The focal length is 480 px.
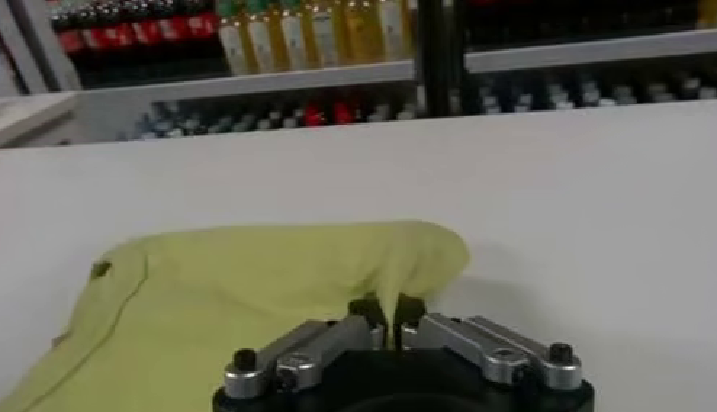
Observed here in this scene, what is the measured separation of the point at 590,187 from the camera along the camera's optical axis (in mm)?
364

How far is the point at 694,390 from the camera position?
21.7 centimetres

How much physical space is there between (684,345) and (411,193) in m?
0.23

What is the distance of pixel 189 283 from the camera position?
347 mm

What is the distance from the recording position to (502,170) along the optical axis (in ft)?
1.34

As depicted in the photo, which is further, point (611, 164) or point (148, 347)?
point (611, 164)

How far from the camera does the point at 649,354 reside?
23.7cm

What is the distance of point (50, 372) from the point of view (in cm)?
30.1

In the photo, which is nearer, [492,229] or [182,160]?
[492,229]

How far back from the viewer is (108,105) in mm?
924

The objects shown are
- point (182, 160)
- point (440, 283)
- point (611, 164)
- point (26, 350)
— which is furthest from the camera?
point (182, 160)

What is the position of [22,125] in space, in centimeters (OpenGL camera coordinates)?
(-56.3, 13.5, -81.4)

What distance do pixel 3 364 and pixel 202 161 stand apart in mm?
282

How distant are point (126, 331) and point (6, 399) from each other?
0.236 ft

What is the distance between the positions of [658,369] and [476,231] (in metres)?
0.15

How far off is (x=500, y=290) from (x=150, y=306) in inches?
9.30

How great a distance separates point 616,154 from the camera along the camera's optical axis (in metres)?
0.40

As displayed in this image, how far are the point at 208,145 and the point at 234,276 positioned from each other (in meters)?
0.29

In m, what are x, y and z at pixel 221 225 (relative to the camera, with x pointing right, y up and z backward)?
(-0.120, -0.017, -0.426)

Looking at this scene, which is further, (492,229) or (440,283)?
(492,229)

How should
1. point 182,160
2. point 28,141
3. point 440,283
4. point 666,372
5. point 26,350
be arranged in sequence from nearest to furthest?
point 666,372
point 440,283
point 26,350
point 182,160
point 28,141

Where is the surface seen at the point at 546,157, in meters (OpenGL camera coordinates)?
(0.165, 0.043, -0.413)

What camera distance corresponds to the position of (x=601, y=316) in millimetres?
263
